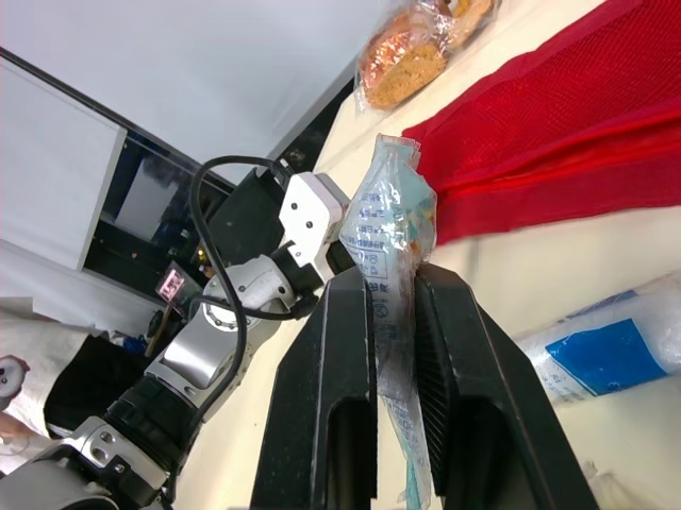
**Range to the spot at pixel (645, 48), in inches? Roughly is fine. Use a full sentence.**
The spot at pixel (645, 48) is at a depth of 10 in.

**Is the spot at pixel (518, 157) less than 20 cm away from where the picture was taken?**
no

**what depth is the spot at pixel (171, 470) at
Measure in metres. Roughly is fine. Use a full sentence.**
Measured from the camera, the spot at pixel (171, 470) is 0.27 m away.

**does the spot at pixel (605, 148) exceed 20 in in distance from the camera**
no

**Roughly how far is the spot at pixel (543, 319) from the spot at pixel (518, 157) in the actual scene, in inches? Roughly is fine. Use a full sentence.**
The distance separating the spot at pixel (543, 319) and the spot at pixel (518, 157) is roughly 5 in.

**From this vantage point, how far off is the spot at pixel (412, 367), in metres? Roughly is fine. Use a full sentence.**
The z-distance from the camera to the spot at pixel (412, 367) is 0.08 m.

